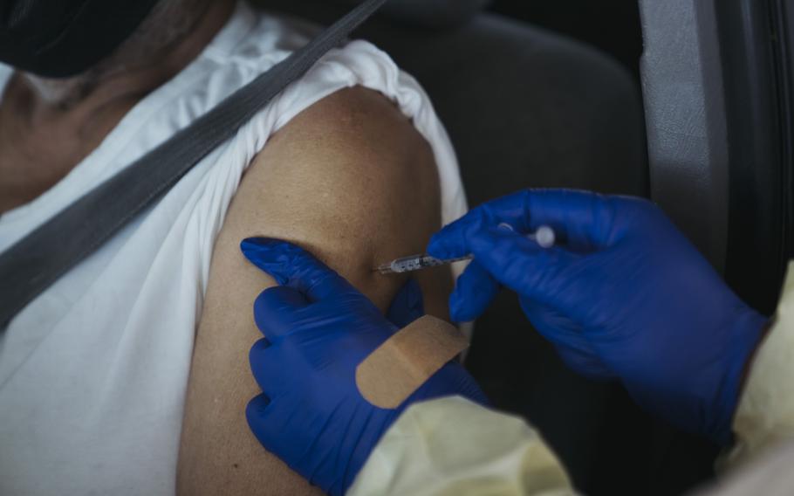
Which is further into the scene, the beige bandage on arm or the surface at 325,103?
Answer:
The surface at 325,103 is deeper.
Guess how far the surface at 545,272 is from the lens. (Unit: cm)
Answer:
The camera is 52.8 cm from the surface at 545,272.
Compute the norm of the vector from the beige bandage on arm seen at 407,361 to the surface at 545,272. (Unit: cm)
Answer:
The distance is about 7.9 cm.
Which is closest to the camera between the surface at 690,334 and the surface at 16,255?
Answer:
The nearer one is the surface at 690,334.
What is the true 3D distance from the surface at 325,103 to the surface at 16,255? (Unit: cm)
Answer:
They're about 19.5 cm apart.
